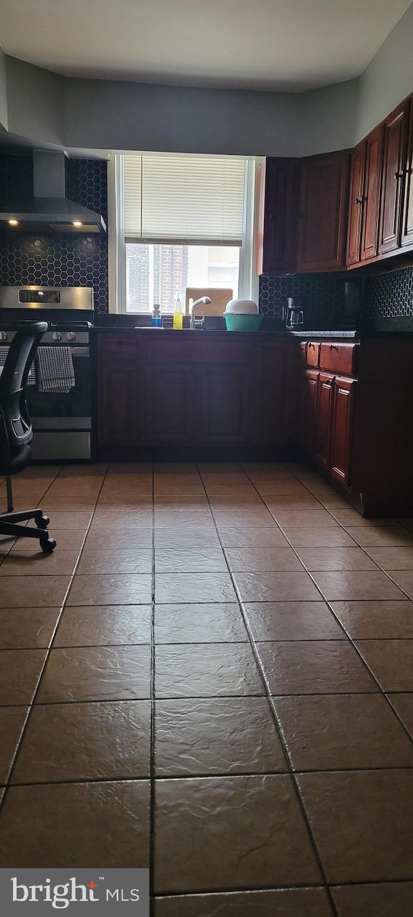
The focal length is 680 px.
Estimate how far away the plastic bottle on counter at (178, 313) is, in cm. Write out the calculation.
Edge pixels: (178, 296), (177, 329)
Physical span: about 22.7 cm
Apparent span = sqrt((178 - 177)^2 + (329 - 296)^2) = 33 px
Depth = focal length * physical span / apparent span = 680 * 22.7 / 33 = 467.8 cm
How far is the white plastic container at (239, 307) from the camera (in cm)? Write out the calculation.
Edge pixels: (225, 306), (257, 307)
Physical span: about 22.2 cm
Apparent span = sqrt((257 - 225)^2 + (307 - 306)^2) = 32 px
Depth = focal length * physical span / apparent span = 680 * 22.2 / 32 = 471.8 cm
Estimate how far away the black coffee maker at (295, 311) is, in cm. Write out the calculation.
Edge pixels: (292, 296), (292, 330)
Physical span: about 24.1 cm
Apparent span = 330 - 296 = 34 px
Depth = focal length * physical span / apparent span = 680 * 24.1 / 34 = 482.0 cm
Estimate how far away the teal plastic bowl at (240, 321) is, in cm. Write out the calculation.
Edge pixels: (224, 321), (261, 321)
Physical span: about 25.7 cm
Apparent span = 261 - 224 = 37 px
Depth = focal length * physical span / apparent span = 680 * 25.7 / 37 = 472.3 cm
